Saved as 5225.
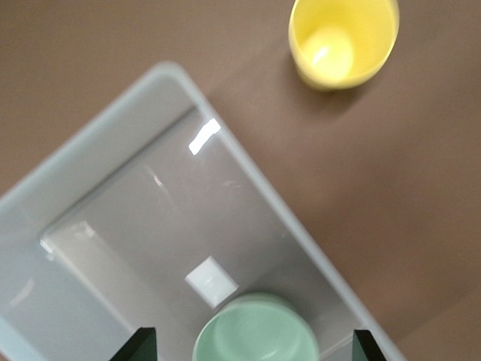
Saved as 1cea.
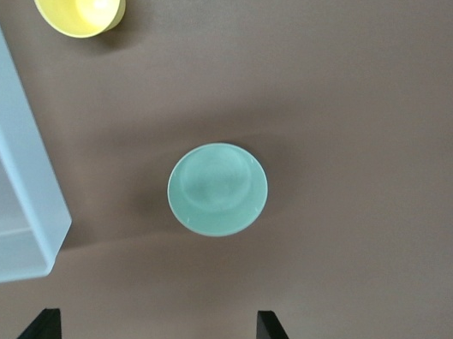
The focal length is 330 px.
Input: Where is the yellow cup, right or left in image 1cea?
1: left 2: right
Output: 1
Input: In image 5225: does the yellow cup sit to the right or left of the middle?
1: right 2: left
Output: 1
